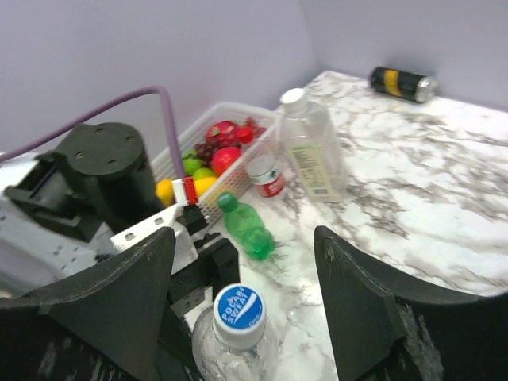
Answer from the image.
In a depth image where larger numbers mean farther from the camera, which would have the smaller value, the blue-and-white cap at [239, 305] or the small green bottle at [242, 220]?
the blue-and-white cap
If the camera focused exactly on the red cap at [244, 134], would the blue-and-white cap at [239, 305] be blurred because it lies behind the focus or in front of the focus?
in front of the focus
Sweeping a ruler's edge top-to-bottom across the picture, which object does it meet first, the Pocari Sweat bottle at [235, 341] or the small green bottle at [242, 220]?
the small green bottle
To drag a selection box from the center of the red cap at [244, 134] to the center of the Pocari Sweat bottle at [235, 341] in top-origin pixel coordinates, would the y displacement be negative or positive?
positive
